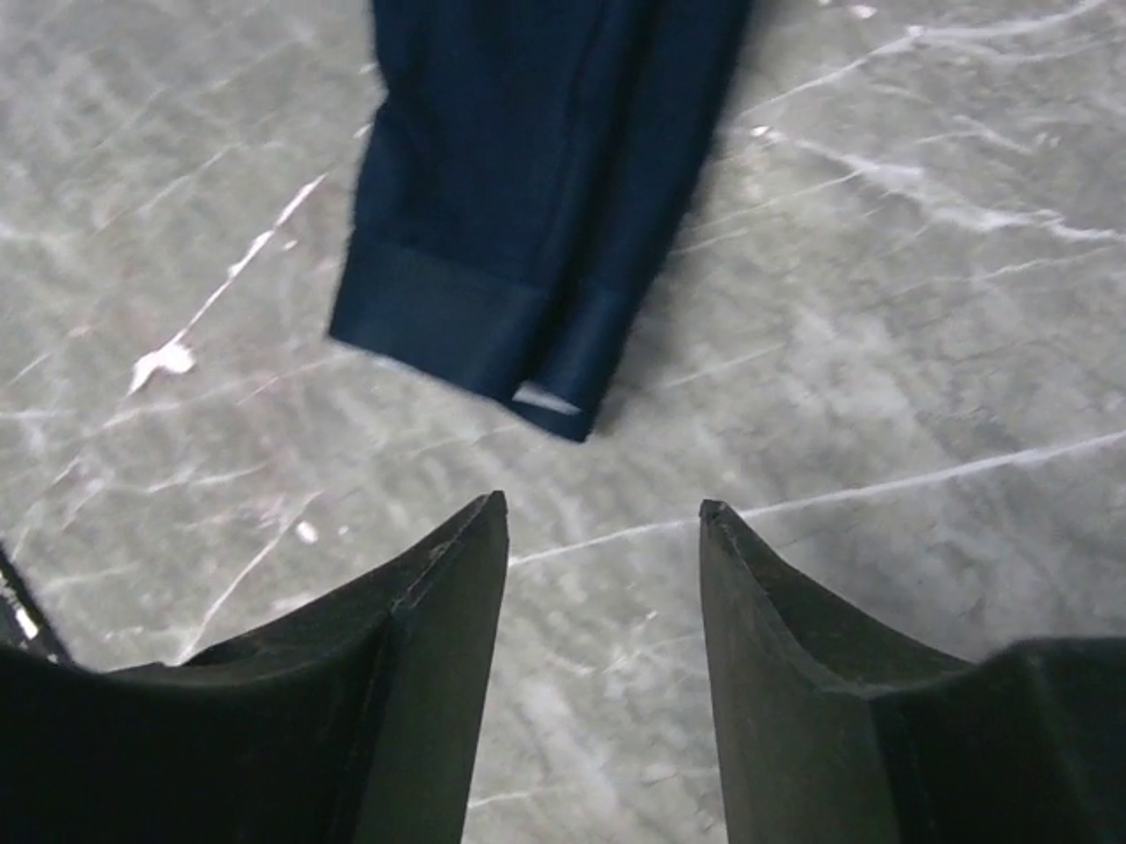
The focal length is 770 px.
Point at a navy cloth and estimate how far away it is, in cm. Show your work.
Location: (555, 95)
Edge pixels: (373, 128), (677, 225)
Span in the image = √((677 − 373)² + (225 − 128)²) = 319 px
Actual span ≈ 8.9 cm
Depth = focal length × actual span / span in the image = 770 × 8.9 / 319 = 21.5 cm
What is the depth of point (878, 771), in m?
0.05
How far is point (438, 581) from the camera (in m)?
0.10
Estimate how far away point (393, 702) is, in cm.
7.4
